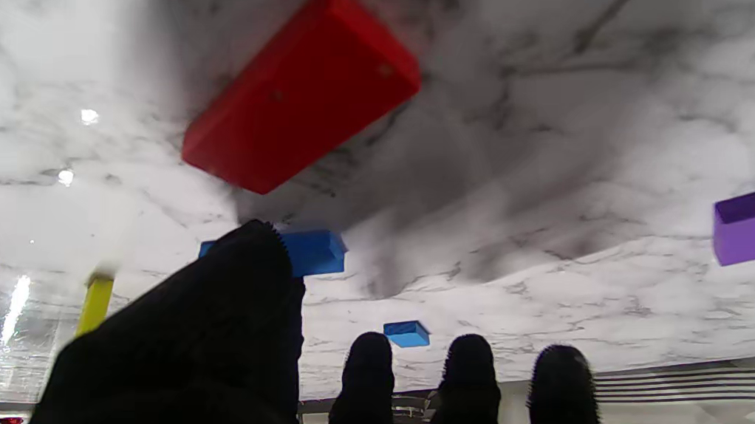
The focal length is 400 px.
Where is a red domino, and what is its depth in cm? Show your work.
Location: (299, 87)
Opposite edges: (251, 60), (340, 144)
Apparent span = √((340 − 251)² + (144 − 60)²) = 122 px
Physical span ≈ 2.0 cm
Depth = focal length × physical span / apparent span = 400 × 2.0 / 122 = 6.6 cm
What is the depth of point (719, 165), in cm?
9.4
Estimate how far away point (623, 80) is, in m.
0.071
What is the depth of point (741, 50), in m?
0.065
